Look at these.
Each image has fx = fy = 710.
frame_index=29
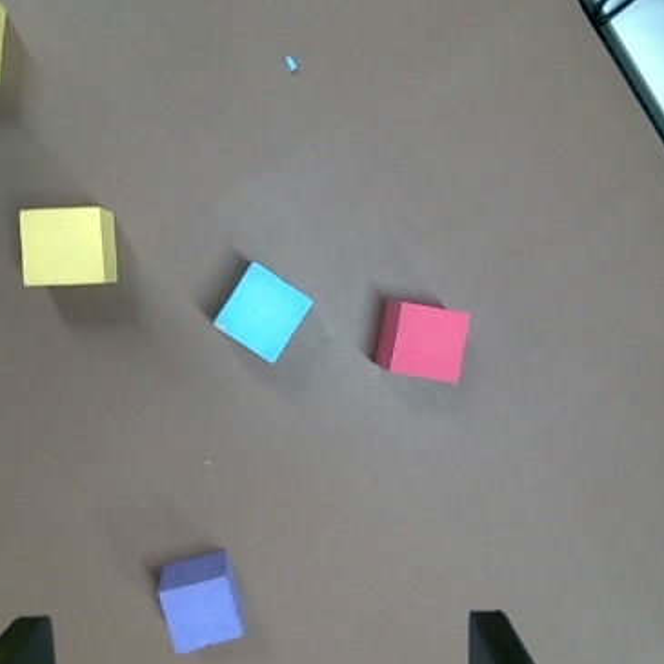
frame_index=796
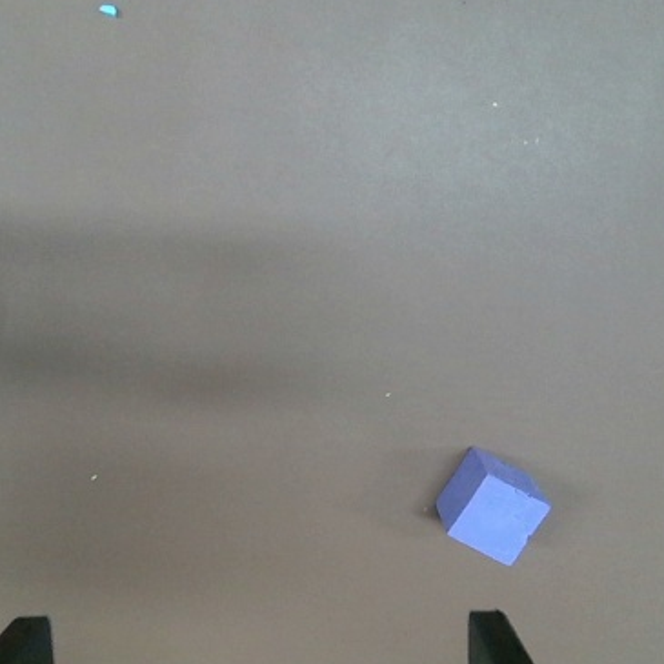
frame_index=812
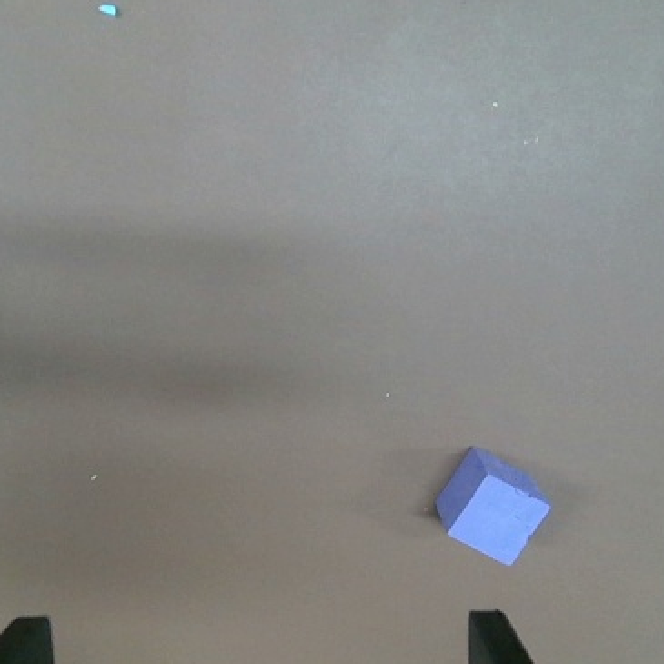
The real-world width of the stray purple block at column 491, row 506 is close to 7.8 centimetres.
